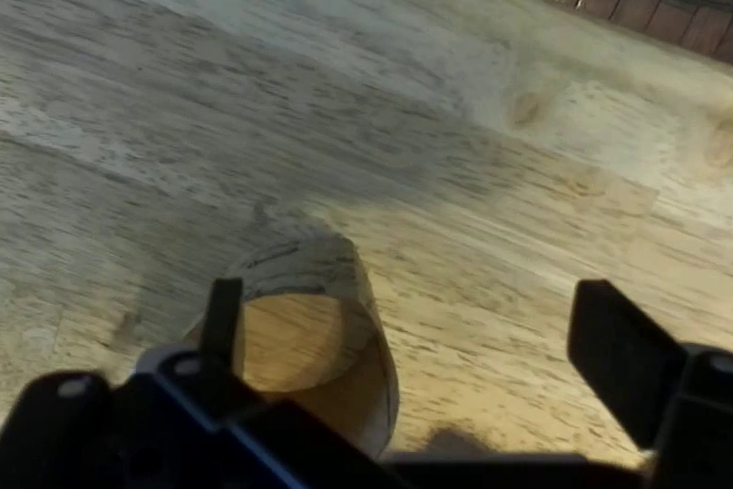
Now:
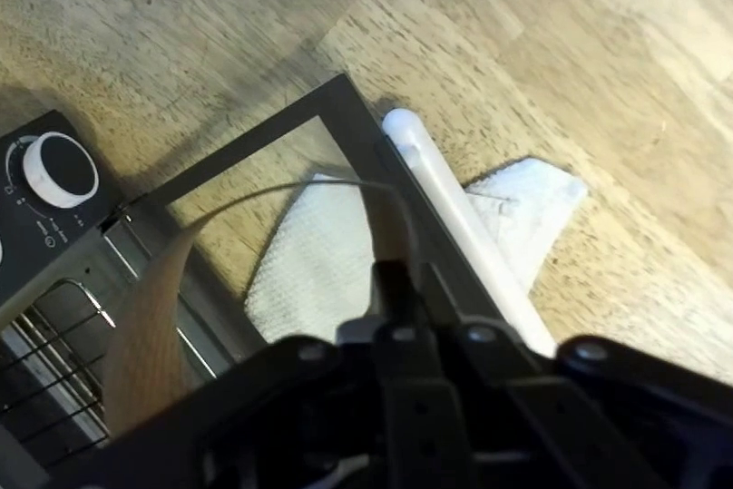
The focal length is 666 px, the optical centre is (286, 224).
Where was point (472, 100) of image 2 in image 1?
[560, 396]
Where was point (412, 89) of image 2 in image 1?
[469, 407]
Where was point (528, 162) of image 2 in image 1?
hidden
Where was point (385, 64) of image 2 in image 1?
[419, 389]
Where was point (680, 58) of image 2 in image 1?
out of view
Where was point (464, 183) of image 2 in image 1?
out of view
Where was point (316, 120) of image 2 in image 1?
hidden
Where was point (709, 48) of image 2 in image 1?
out of view
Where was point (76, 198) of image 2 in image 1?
out of view
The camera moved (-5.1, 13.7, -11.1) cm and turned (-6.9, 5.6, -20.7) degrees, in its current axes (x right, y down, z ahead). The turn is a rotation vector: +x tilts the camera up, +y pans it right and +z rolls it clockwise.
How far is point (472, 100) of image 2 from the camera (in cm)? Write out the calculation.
Match in image 1: (560, 396)
Lens distortion: small
Corrected for the turn = (560, 396) rotated by (6.9, -5.6, 20.7) degrees = (422, 379)
Shift in y = 379 - 100 = 279 px
Pixels from centre = 379 - 224 = 155 px
Depth = (focal length · move down - pixels from centre · move ahead) / shift = (666 · 13.7 - 155 · (-11.1)) / 279 = (9124.2 - (-1720.5)) / 279 = 10844.7 / 279 = 38.9 cm
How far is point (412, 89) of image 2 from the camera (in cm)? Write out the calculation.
Match in image 1: (469, 407)
Lens distortion: small
Corrected for the turn = (469, 407) rotated by (6.9, -5.6, 20.7) degrees = (339, 361)
Shift in y = 361 - 89 = 272 px
Pixels from centre = 361 - 224 = 137 px
Depth = (focal length · move down - pixels from centre · move ahead) / shift = (666 · 13.7 - 137 · (-11.1)) / 272 = (9124.2 - (-1520.7)) / 272 = 10644.9 / 272 = 39.1 cm
